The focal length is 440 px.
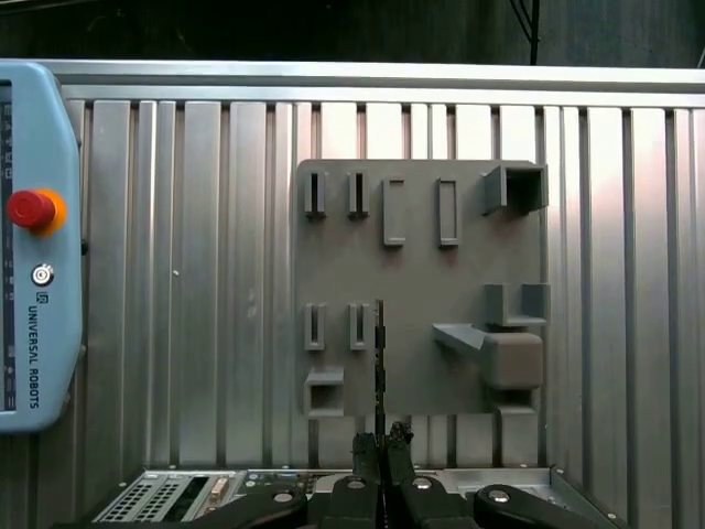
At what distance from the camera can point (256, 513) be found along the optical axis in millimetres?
93

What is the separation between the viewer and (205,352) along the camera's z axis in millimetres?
370

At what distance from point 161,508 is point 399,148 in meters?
0.33

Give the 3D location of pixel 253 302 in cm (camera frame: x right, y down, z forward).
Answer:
(-8.3, 2.7, 37.2)

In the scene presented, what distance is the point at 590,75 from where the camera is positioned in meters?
0.39

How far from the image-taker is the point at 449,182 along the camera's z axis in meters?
0.36

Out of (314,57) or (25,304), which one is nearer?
(25,304)

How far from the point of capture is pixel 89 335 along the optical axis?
368mm

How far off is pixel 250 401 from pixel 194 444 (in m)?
0.06

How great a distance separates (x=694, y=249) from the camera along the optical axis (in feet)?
1.26

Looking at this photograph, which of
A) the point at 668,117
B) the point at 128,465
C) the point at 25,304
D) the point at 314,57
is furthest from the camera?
the point at 314,57

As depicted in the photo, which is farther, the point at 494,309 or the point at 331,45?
the point at 331,45

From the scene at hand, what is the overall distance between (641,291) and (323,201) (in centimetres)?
28.9

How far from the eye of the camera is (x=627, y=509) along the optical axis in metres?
0.38

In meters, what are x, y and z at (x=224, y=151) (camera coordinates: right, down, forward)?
(-0.110, -0.103, 0.377)

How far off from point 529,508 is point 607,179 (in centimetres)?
36.6

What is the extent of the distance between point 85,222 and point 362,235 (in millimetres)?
238

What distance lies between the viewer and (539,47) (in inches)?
48.36

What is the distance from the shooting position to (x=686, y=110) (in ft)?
1.27

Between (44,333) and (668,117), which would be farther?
(668,117)

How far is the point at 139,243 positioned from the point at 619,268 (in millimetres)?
417

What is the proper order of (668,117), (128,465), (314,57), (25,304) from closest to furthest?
(25,304), (128,465), (668,117), (314,57)

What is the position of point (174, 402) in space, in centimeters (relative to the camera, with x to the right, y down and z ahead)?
(-15.0, 11.2, 36.9)
